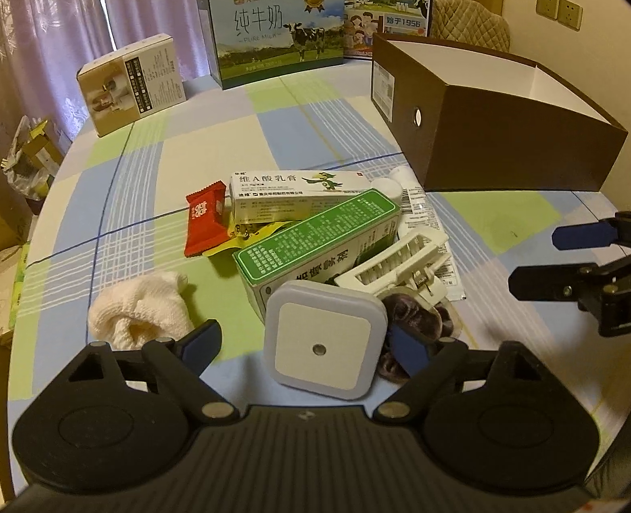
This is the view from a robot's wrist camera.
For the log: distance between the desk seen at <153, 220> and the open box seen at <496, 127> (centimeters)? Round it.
36 centimeters

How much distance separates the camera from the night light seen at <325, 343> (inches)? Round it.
6 inches

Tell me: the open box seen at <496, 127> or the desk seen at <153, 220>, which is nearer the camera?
The open box

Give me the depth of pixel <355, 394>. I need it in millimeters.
162 millimeters

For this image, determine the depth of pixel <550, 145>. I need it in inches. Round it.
10 inches

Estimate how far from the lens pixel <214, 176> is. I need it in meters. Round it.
0.32 meters

